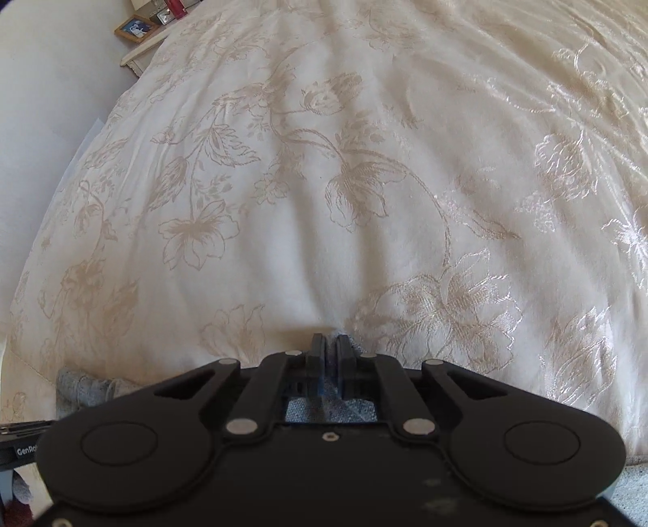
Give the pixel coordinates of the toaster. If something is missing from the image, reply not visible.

not visible

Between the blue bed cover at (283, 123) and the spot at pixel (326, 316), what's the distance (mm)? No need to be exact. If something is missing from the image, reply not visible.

not visible

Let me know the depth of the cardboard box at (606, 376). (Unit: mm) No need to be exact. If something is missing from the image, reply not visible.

not visible

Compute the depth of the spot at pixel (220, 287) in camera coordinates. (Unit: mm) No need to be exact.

197 mm

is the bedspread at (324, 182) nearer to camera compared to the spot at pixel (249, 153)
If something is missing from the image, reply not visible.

Yes

